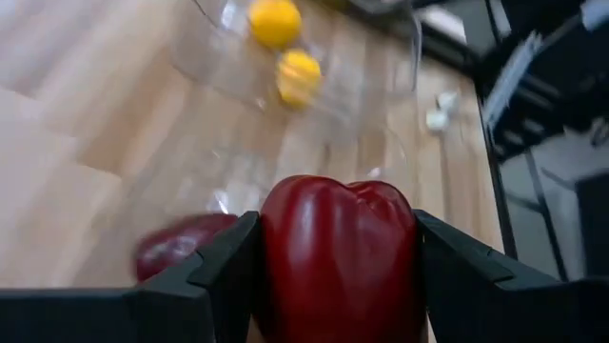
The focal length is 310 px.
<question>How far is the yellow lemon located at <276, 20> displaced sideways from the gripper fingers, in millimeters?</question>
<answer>Left by 47 millimeters</answer>
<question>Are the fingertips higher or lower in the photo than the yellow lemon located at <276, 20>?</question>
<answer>Lower</answer>
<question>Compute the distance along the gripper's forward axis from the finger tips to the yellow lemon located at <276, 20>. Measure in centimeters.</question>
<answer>Roughly 30.6 centimeters</answer>
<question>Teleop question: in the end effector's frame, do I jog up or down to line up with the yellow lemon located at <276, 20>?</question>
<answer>Up</answer>
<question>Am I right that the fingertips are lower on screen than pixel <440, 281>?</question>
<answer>No</answer>
